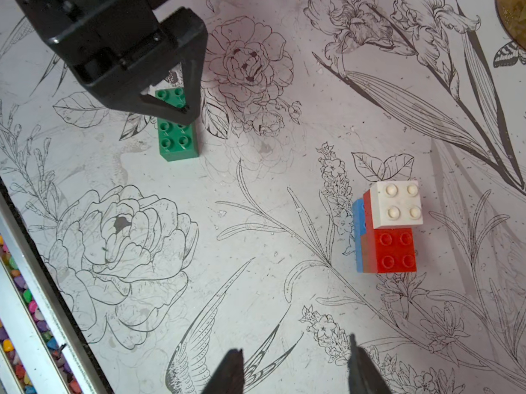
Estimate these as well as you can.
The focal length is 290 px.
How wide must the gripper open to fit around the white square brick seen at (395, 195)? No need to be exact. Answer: It's about 0.04 m across.
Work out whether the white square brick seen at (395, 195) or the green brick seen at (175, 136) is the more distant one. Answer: The green brick is deeper.
